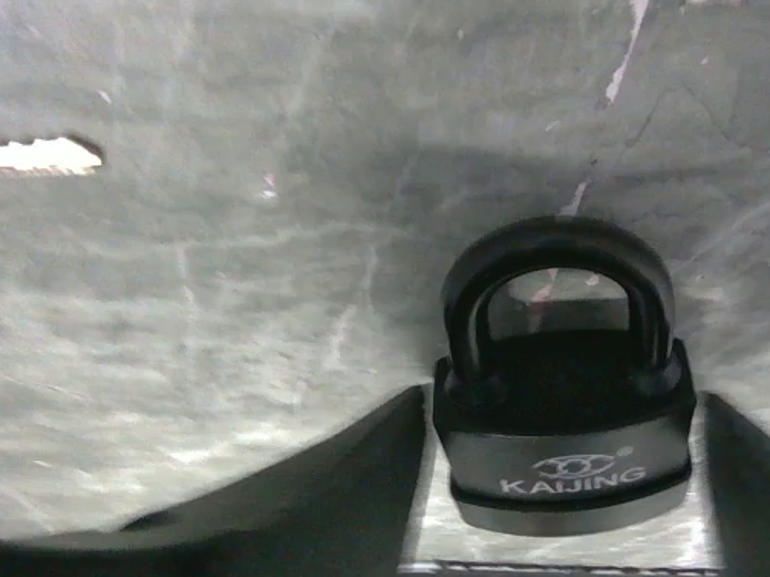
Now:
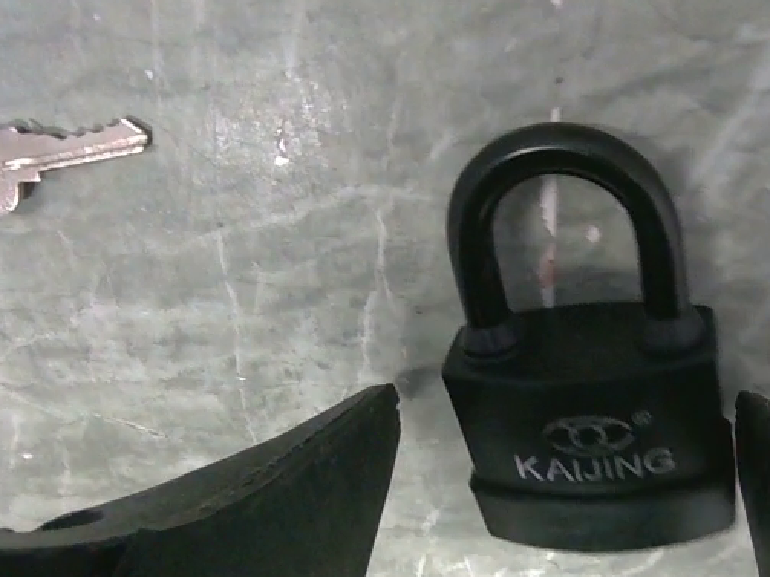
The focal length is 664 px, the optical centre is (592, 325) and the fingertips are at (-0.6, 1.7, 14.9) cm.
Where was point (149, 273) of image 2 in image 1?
[87, 271]
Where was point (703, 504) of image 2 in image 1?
[665, 496]
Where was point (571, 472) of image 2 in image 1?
[554, 488]
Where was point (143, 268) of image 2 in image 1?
[80, 266]
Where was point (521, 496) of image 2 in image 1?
[501, 503]
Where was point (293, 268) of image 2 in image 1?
[265, 280]
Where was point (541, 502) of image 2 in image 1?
[515, 507]
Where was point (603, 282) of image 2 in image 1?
[592, 315]
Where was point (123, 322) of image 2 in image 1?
[49, 308]
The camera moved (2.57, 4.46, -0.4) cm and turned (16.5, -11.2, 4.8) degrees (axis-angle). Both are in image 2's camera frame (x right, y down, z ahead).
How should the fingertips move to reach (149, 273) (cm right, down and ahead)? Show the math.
Match in image 1: (87, 271)
Lens distortion: small
Without the rotation = (87, 271) rotated by (-16.5, 11.2, -4.8) degrees = (263, 494)
Parallax in y = 494 − 273 = 221 px
Pixels from centre = 494 − 325 = 169 px
Depth = (focal length × move down − pixels from centre × move ahead) ÷ parallax = (664 × 4.46 − 169 × (-0.4)) ÷ 221 = (2961.44 − (-67.6)) ÷ 221 = 3029.04 ÷ 221 = 13.7 cm
Right of the camera ≈ -9.3 cm
Down from the camera ≈ -1.1 cm
From the fingertips = (right, down, depth) − fingertips = (-9.3, -1.1, 13.7) − (-0.6, 1.7, 14.9) = (-8.7, -2.8, -1.2) cm
Between the fingers? no
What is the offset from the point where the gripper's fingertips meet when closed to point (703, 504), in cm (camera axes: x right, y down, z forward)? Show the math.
Match in image 1: (665, 496)
Lens distortion: small
Without the rotation = (665, 496) rotated by (-16.5, 11.2, -4.8) degrees = (847, 724)
Parallax in y = 724 − 504 = 220 px
Pixels from centre = 724 − 325 = 399 px
Depth = (focal length × move down − pixels from centre × move ahead) ÷ parallax = (664 × 4.46 − 399 × (-0.4)) ÷ 220 = (2961.44 − (-159.6)) ÷ 220 = 3121.04 ÷ 220 = 14.2 cm
Right of the camera = (x − centre x) × depth ÷ focal length = (703 − 592) × 14.2 ÷ 664 = 2.4 cm
Down from the camera = (y − centre y) × depth ÷ focal length = (504 − 325) × 14.2 ÷ 664 = 3.8 cm
From the fingertips = (right, down, depth) − fingertips = (2.4, 3.8, 14.2) − (-0.6, 1.7, 14.9) = (3.0, 2.1, -0.7) cm
Between the fingers? maybe
